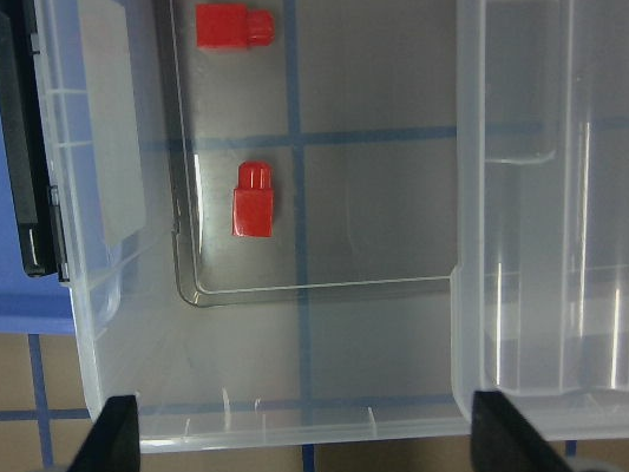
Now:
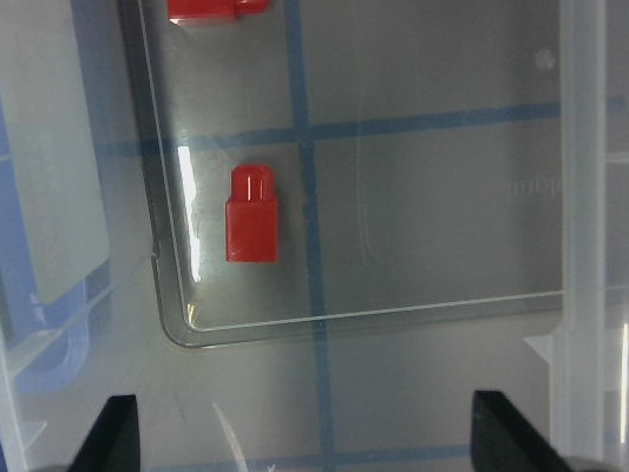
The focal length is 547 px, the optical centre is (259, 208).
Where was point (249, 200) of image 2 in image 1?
[252, 188]
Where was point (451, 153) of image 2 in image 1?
[411, 160]
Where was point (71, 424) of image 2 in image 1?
[118, 338]
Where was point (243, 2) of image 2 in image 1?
[254, 37]
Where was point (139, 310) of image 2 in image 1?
[162, 271]
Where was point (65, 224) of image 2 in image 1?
[120, 194]
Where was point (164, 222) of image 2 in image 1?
[183, 204]
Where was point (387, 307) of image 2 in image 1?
[357, 280]
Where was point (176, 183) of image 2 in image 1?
[194, 174]
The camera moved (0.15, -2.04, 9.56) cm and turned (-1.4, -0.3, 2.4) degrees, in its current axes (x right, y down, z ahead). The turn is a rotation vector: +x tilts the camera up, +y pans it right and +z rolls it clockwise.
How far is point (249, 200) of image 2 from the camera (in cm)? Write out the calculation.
Same point in image 1: (252, 188)
Lens distortion: small
Corrected for the turn = (252, 188) rotated by (1.4, 0.3, -2.4) degrees = (254, 175)
Disparity in y = 175 - 200 = -25 px
Pixels from centre = 175 - 208 = -33 px
Depth = (focal length * move down - pixels from centre * move ahead) / disparity = (547 * (-2.04) - (-33) * 9.56) / (-25) = (-1115.88 - (-315.48)) / (-25) = -800.4 / (-25) = 32.0 cm
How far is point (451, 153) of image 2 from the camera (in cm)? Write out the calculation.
Same point in image 1: (411, 160)
Lens distortion: small
Corrected for the turn = (411, 160) rotated by (1.4, 0.3, -2.4) degrees = (412, 140)
Disparity in x = 412 - 451 = -39 px
Pixels from centre = 412 - 259 = 153 px
Depth = (focal length * move right - pixels from centre * move ahead) / disparity = (547 * 0.15 - 153 * 9.56) / (-39) = (82.05 - 1462.68) / (-39) = -1380.63 / (-39) = 35.4 cm
